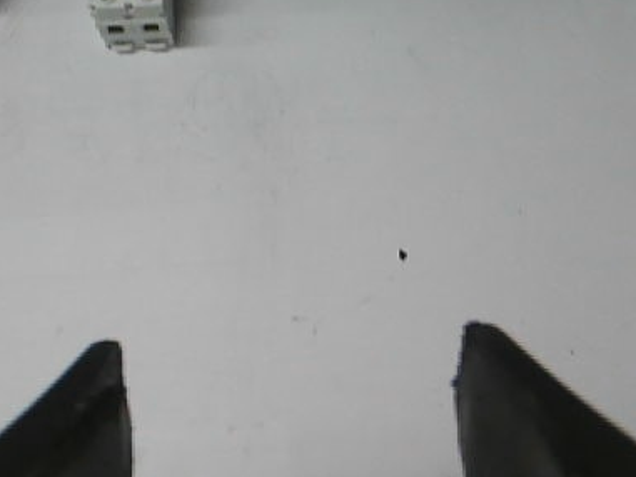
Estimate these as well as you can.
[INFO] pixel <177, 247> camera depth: 38.8 centimeters.
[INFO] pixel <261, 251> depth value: 38.8 centimeters.
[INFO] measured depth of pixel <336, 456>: 36.0 centimeters.
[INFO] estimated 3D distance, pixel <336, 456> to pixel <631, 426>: 12.7 centimeters.
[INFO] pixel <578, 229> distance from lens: 39.5 centimeters.
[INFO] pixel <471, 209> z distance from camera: 39.7 centimeters.
